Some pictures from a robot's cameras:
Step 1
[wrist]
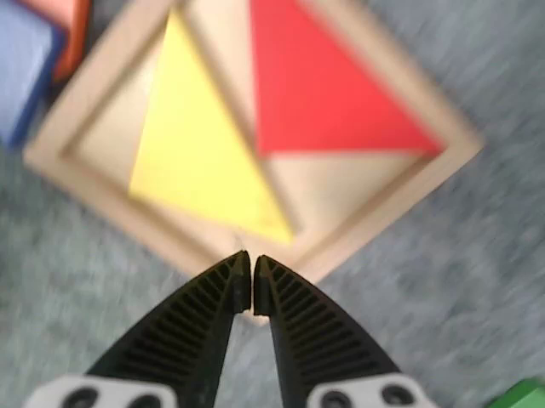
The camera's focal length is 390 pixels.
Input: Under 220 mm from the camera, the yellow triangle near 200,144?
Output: Yep
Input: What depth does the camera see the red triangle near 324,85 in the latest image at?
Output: 143 mm
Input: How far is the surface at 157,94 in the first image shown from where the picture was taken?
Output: 145 mm
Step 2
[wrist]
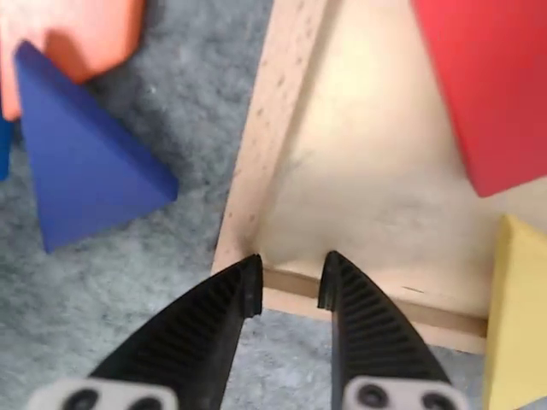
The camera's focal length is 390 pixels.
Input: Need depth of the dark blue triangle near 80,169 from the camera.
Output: 102 mm
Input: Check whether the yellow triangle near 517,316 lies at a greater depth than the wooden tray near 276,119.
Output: Yep
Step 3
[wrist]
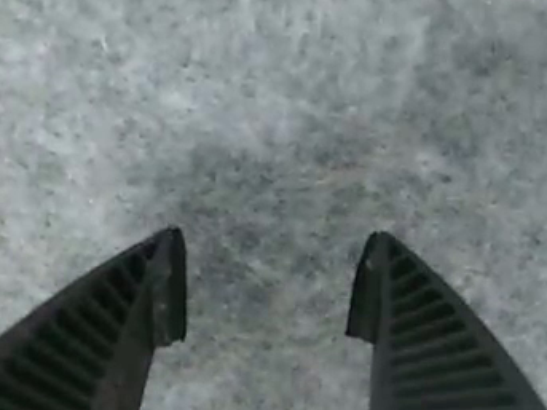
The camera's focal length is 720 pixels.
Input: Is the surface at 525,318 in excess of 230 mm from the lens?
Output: Nope
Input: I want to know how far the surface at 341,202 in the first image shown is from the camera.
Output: 162 mm
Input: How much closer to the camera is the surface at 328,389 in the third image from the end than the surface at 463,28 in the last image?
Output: 67 mm
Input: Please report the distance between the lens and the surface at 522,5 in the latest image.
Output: 142 mm
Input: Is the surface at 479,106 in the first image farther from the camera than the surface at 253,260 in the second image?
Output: Yep
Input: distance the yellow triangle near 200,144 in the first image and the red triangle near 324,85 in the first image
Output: 52 mm
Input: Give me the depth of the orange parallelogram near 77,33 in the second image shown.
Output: 91 mm
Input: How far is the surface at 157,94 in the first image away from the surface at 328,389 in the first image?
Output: 116 mm
